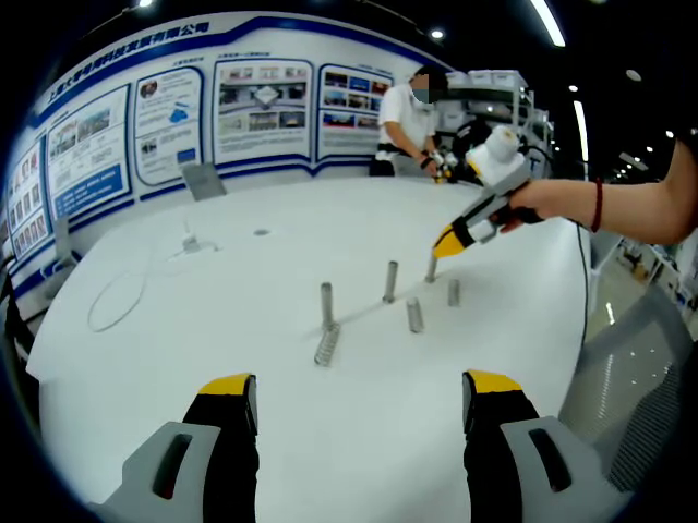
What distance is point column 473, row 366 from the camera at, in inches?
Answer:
8.2 in
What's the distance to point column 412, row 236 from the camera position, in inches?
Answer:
20.0 in
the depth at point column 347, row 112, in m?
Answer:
2.087 m
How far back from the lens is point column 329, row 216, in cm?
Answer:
61.6 cm
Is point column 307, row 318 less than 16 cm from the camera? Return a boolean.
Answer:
false
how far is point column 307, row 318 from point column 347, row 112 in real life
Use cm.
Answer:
250.5 cm
